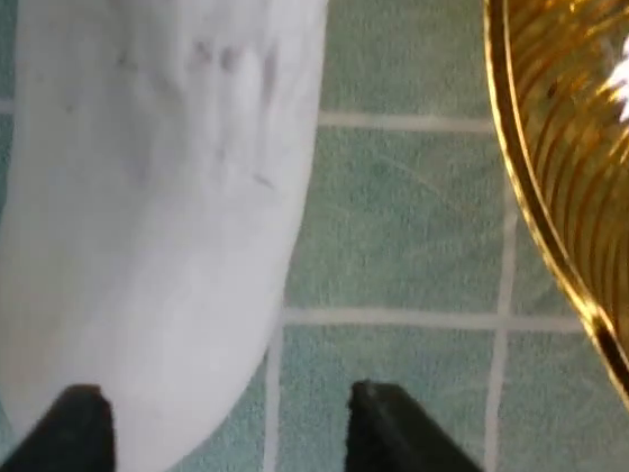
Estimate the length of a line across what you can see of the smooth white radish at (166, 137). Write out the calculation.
Physical size ≈ 4.8 cm
Edges: (13, 125), (313, 149)
Apparent size = √((313 − 13)² + (149 − 125)²) = 301 px
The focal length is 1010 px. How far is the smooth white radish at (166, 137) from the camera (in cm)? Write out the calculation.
Depth = focal length × physical size / apparent size = 1010 × 4.8 / 301 = 16.1 cm
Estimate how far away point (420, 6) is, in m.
0.204
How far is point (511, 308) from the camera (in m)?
0.215
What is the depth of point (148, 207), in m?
0.151
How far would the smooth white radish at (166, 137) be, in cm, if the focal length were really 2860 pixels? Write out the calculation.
Depth = focal length × physical size / apparent size = 2860 × 4.8 / 301 = 45.6 cm
